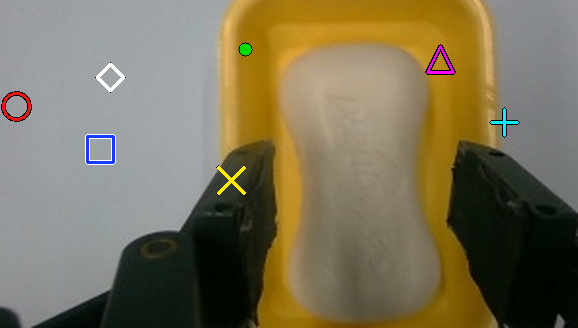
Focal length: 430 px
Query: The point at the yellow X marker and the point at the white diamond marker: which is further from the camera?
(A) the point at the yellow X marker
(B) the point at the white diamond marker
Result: (B) the point at the white diamond marker
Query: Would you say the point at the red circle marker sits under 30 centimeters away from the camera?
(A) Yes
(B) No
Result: (A) Yes
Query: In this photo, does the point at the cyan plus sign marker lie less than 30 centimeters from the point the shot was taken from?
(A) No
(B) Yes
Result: (B) Yes
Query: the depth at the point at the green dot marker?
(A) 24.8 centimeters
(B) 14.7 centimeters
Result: (B) 14.7 centimeters
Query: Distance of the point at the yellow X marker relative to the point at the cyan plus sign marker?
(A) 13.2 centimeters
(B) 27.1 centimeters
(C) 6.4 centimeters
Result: (A) 13.2 centimeters
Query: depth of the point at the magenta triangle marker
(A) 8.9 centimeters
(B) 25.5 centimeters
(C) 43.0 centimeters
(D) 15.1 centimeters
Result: (D) 15.1 centimeters
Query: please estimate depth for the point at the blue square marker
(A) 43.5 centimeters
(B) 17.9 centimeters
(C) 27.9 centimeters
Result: (B) 17.9 centimeters
